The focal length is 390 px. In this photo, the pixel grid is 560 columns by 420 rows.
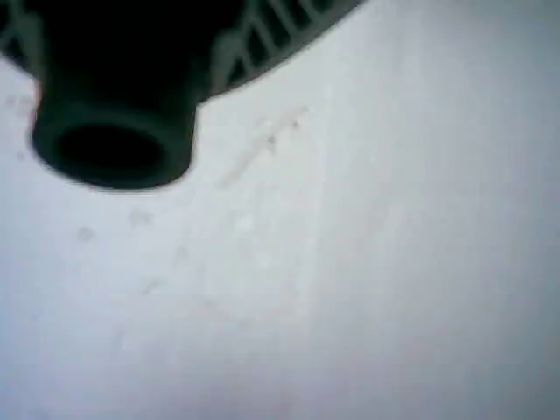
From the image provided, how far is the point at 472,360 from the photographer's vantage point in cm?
25.2

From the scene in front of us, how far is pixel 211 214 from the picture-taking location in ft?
0.724

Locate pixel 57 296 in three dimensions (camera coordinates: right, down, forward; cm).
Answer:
(-13.2, 4.9, 22.5)

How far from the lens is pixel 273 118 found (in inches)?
8.32

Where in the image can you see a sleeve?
(113,122)

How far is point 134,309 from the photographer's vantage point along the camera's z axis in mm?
230

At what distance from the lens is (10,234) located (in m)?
0.216

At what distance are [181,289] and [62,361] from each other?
84 mm

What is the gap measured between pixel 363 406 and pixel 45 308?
201 mm

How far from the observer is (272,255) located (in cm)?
22.8

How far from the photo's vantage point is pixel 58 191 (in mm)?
212

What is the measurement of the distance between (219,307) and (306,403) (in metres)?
0.085

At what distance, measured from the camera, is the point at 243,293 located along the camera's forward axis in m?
0.232

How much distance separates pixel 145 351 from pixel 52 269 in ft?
0.232

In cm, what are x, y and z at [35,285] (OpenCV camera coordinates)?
(-14.3, 4.2, 22.3)
